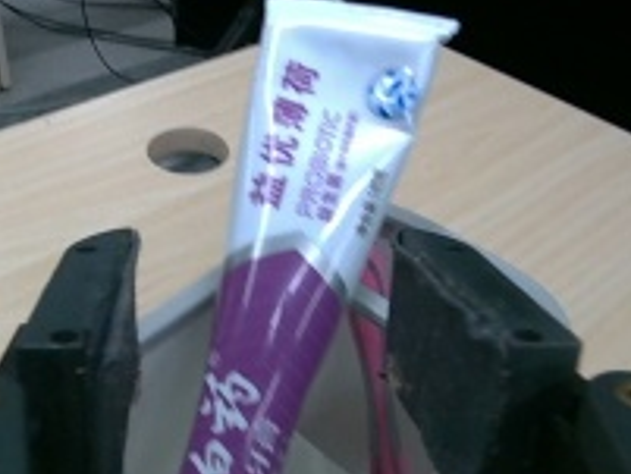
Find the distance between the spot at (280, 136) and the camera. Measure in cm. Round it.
It's roughly 16 centimetres from the lens.
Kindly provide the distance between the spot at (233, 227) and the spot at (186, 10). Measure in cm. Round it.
About 166 centimetres, straight-line.
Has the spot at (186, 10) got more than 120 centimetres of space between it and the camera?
Yep.
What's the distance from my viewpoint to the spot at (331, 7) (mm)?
Somewhere near 168 millimetres.
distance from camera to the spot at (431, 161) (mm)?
That's 425 millimetres.
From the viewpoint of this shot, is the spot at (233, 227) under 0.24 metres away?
Yep.
